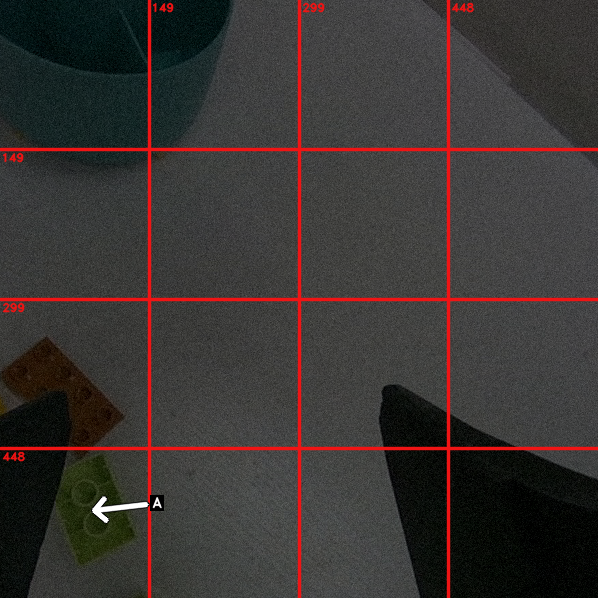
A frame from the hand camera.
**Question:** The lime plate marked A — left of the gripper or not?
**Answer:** yes

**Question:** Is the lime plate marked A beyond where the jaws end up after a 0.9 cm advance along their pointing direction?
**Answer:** yes

